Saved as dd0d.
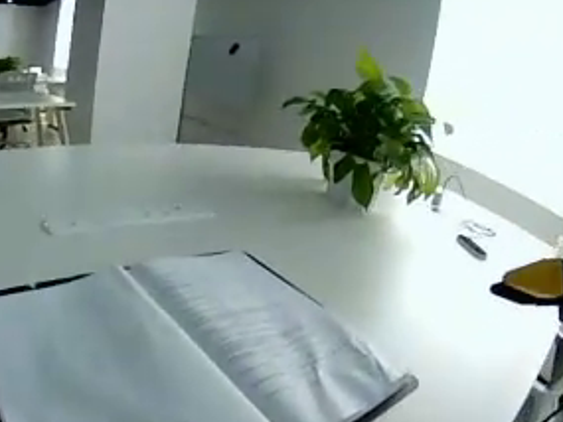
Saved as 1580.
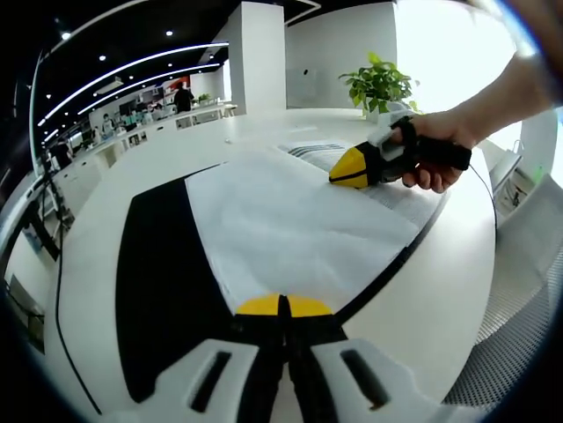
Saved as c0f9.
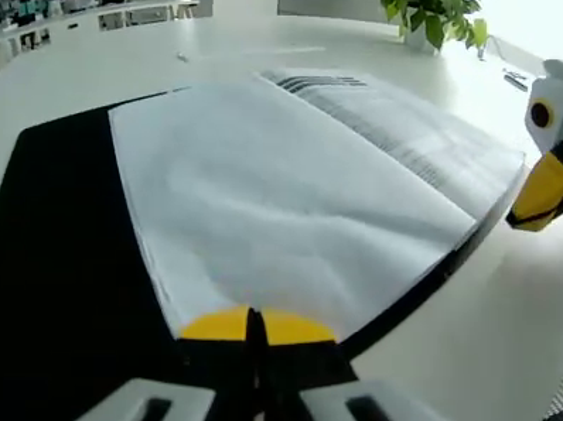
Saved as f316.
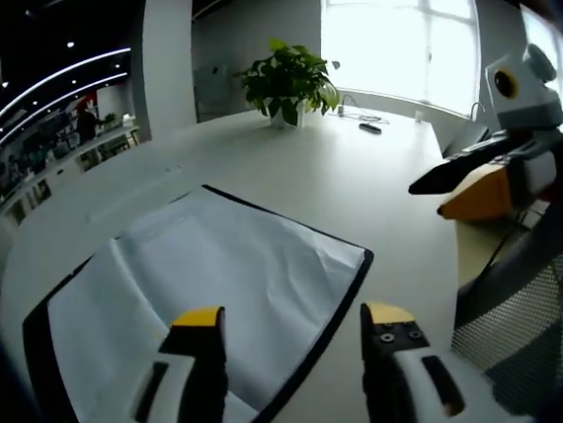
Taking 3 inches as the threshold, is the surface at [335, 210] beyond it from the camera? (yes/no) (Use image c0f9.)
Yes.
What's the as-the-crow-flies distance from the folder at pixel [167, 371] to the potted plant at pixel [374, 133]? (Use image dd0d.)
The distance from the folder at pixel [167, 371] to the potted plant at pixel [374, 133] is 30.2 inches.
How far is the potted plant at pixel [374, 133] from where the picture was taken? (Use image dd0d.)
The potted plant at pixel [374, 133] sits 37.0 inches from the camera.
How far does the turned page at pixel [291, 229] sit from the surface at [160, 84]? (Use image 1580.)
The distance separating the surface at [160, 84] and the turned page at pixel [291, 229] is roughly 283.1 inches.
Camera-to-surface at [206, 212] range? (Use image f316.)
Along the camera's viewing axis, the surface at [206, 212] is 11.4 inches out.
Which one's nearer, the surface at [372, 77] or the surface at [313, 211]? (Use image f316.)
From the camera's viewpoint, the closer of the surface at [372, 77] and the surface at [313, 211] is the surface at [313, 211].
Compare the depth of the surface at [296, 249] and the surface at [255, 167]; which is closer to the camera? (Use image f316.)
Looking at the surface at [296, 249] and the surface at [255, 167], the camera sits closer to the surface at [296, 249].
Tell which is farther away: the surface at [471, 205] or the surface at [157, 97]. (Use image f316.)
In terms of distance to the camera, between the surface at [471, 205] and the surface at [157, 97] the larger belongs to the surface at [157, 97].
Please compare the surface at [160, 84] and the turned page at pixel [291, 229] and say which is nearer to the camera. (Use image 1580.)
When the surface at [160, 84] and the turned page at pixel [291, 229] are compared by distance to the camera, the closer is the turned page at pixel [291, 229].
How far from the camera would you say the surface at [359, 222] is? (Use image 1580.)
From the lens, the surface at [359, 222] is about 6.9 inches away.
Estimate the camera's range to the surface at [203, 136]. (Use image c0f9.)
The surface at [203, 136] lies at roughly 9.2 inches from the camera.
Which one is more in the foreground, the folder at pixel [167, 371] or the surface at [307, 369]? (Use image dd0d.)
When the folder at pixel [167, 371] and the surface at [307, 369] are compared by distance to the camera, the closer is the folder at pixel [167, 371].
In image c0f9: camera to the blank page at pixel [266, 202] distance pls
Looking through the camera, the blank page at pixel [266, 202] is about 7.1 inches away.
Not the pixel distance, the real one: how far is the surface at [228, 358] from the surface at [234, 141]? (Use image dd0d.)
As the crow flies, the surface at [228, 358] to the surface at [234, 141] is 133.0 inches.
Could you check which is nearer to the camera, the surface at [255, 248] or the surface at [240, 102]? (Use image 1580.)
Comparing the surface at [255, 248] and the surface at [240, 102], the smaller distance from the camera belongs to the surface at [255, 248].
